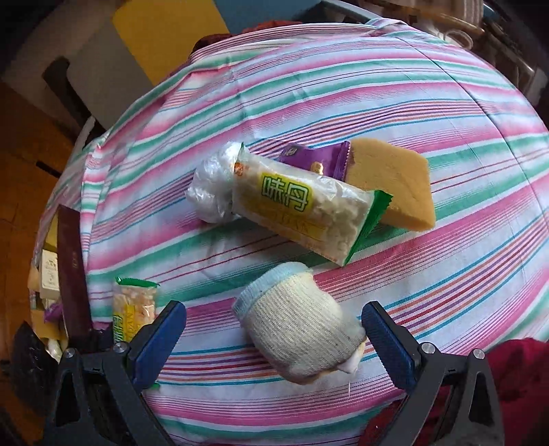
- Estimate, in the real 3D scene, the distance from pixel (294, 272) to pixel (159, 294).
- 14.1 centimeters
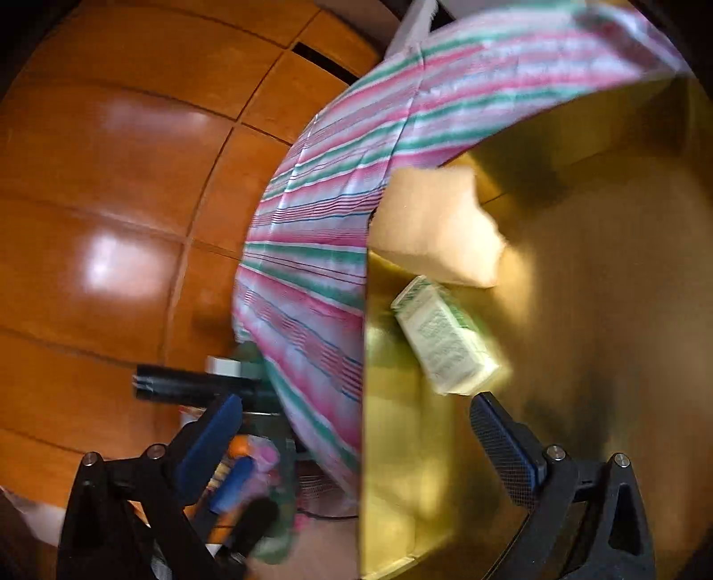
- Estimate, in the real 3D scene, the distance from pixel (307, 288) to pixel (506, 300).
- 25.5 centimeters
